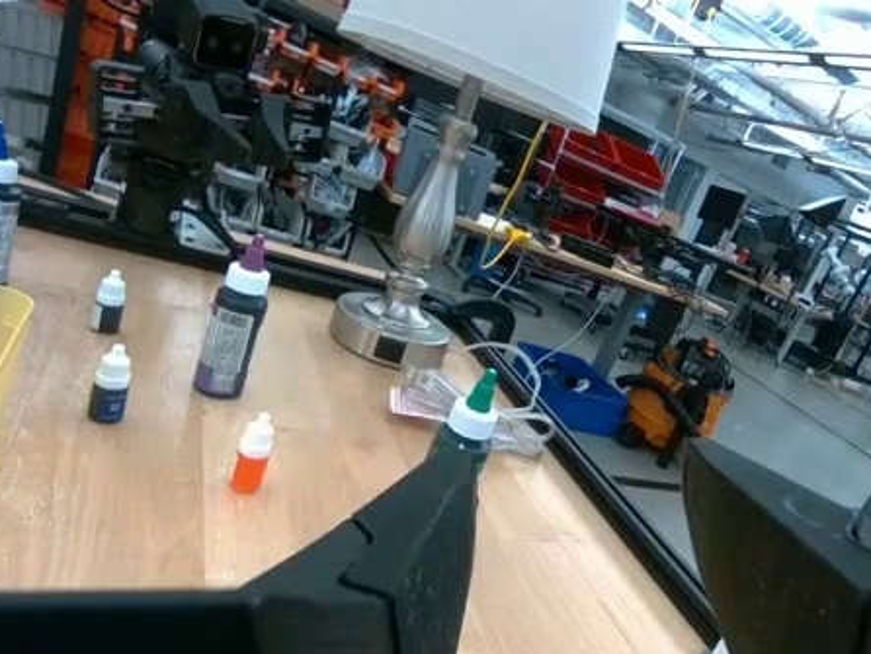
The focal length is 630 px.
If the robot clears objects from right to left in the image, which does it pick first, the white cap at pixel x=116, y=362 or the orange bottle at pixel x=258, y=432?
The orange bottle.
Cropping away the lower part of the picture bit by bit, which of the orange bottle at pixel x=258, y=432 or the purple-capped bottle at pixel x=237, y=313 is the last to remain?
The purple-capped bottle.
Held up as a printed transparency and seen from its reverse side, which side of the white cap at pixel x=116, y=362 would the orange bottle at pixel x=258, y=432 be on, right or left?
Left.
